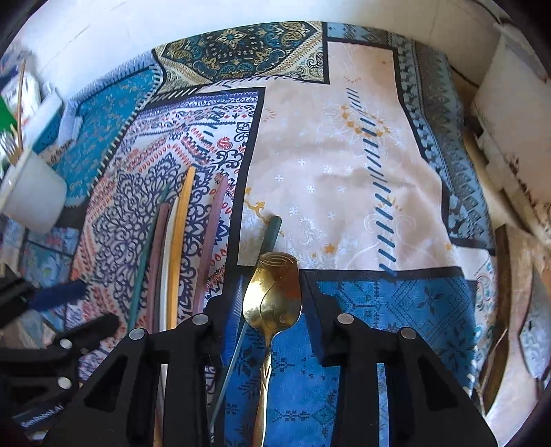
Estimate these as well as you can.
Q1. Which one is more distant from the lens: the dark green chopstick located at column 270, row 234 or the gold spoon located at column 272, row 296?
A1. That would be the dark green chopstick.

